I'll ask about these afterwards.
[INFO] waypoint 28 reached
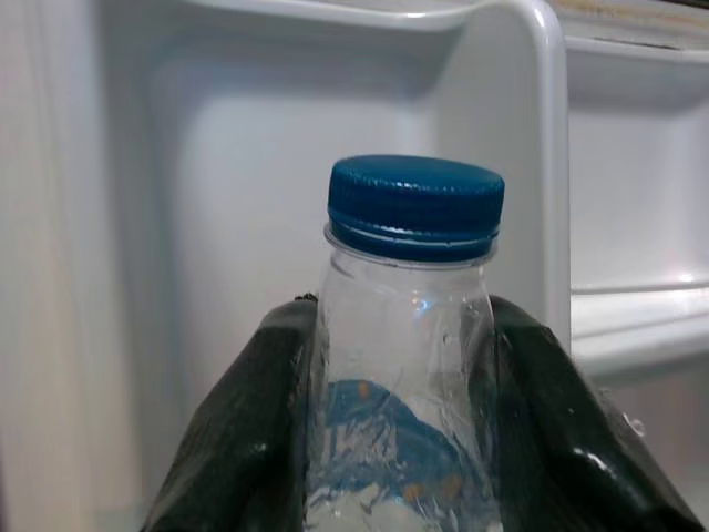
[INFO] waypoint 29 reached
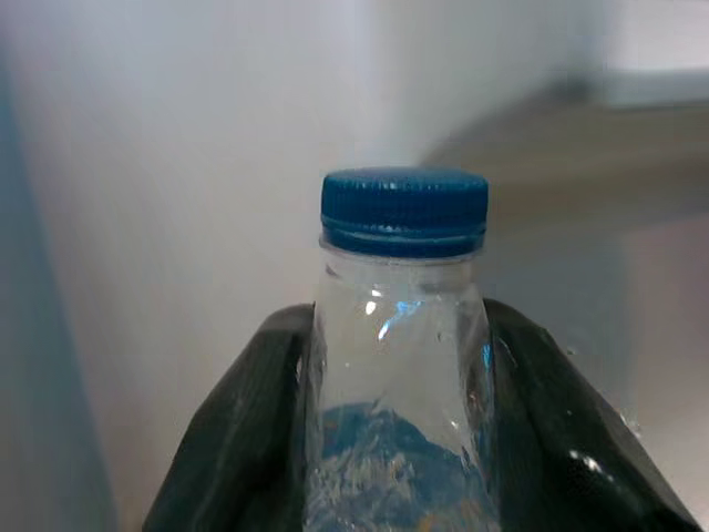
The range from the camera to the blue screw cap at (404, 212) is 6.9 centimeters.
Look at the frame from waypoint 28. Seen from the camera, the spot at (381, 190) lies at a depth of 6.7 centimeters.
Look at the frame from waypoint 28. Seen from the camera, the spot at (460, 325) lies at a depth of 7.7 centimeters.
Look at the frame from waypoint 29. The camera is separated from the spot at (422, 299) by 7.6 centimeters.
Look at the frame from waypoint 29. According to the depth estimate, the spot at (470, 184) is 7.2 centimeters from the camera.
